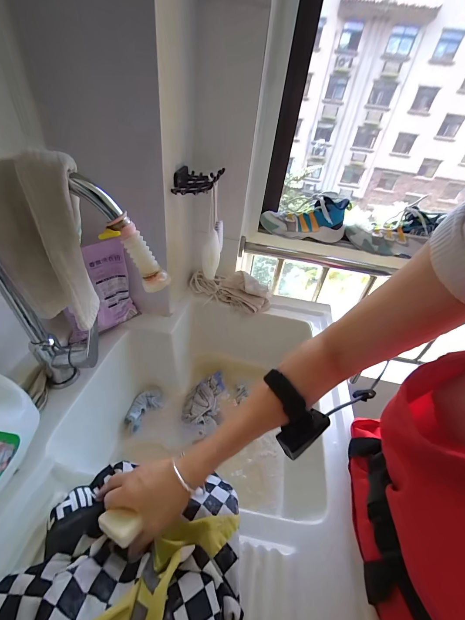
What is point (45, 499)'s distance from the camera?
1.165 ft

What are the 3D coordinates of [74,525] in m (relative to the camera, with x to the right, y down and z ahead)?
(-0.192, 0.262, 0.310)

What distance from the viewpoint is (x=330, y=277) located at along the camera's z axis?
0.84 m

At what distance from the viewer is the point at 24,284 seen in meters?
0.34

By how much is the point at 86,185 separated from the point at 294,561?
0.52m

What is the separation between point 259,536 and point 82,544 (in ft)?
0.70

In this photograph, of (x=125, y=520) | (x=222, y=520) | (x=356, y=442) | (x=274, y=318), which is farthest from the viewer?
(x=274, y=318)

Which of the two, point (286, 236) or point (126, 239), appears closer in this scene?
point (126, 239)

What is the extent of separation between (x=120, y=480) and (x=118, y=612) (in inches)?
4.49

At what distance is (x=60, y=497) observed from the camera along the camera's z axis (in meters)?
0.36

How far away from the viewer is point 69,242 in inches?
12.00

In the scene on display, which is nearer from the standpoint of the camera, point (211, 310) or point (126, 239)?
point (126, 239)

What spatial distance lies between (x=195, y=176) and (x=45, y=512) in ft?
2.09

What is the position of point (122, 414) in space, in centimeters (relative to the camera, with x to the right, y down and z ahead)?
(-25.6, 24.5, 60.3)

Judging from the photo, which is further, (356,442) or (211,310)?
(211,310)

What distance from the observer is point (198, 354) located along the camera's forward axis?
744mm

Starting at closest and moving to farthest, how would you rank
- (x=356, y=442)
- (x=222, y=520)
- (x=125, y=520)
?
(x=125, y=520) < (x=222, y=520) < (x=356, y=442)

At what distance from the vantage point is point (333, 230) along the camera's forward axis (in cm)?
77.8

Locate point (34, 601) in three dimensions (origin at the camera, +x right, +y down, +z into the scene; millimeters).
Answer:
(-196, 288, 251)

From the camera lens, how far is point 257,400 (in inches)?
12.76

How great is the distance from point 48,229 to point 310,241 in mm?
687

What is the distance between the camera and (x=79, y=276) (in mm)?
331

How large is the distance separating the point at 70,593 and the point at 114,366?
0.39 metres
